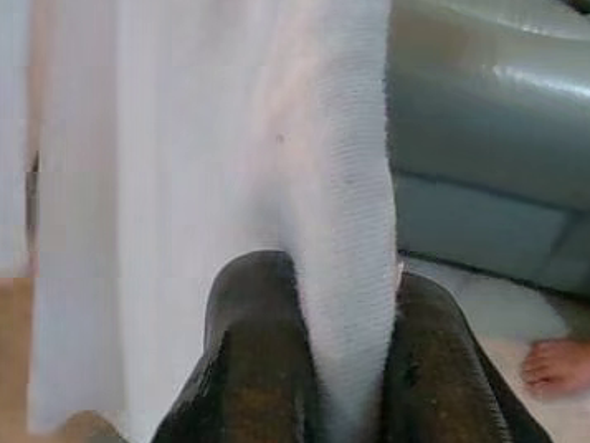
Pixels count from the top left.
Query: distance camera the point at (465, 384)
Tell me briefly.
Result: 0.063 m from the camera.
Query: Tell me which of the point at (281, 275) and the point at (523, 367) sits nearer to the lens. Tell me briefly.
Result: Looks like the point at (281, 275).
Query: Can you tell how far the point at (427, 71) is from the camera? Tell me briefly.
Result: About 0.899 m.
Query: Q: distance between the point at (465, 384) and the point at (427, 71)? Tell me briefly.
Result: Around 0.877 m, point to point.
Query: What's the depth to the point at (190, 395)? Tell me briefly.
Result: 0.063 m from the camera.
